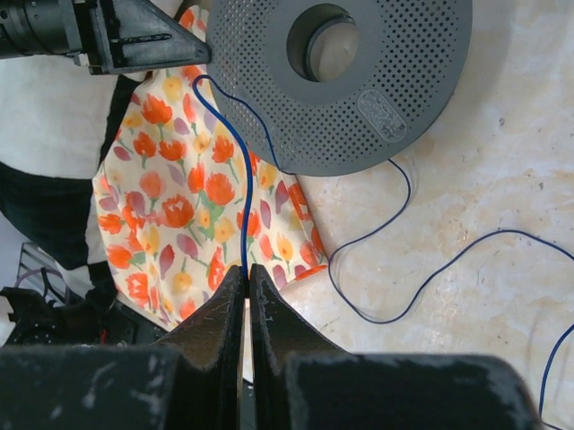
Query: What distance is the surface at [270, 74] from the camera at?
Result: 13.0 inches
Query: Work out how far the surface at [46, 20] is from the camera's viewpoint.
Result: 11.2 inches
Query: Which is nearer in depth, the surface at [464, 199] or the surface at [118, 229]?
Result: the surface at [464, 199]
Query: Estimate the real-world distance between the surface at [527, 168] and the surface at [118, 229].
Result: 17.3 inches
